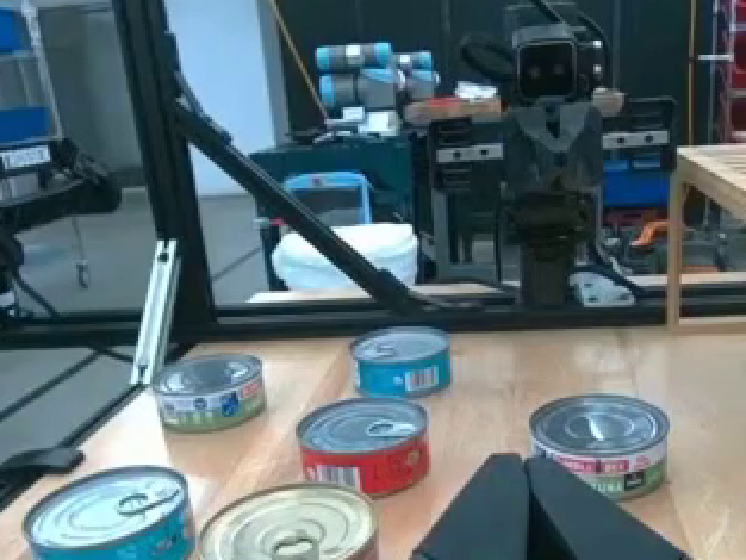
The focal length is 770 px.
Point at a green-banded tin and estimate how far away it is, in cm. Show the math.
Location: (601, 432)
Edges: (531, 441), (667, 450)
Apparent size = √((667 − 531)² + (450 − 441)²) = 136 px
Real size ≈ 8.0 cm
Depth = focal length × real size / apparent size = 770 × 8.0 / 136 = 45.3 cm
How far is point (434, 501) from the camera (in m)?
0.47
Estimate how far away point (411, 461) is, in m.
0.48
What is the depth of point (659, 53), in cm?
458.0
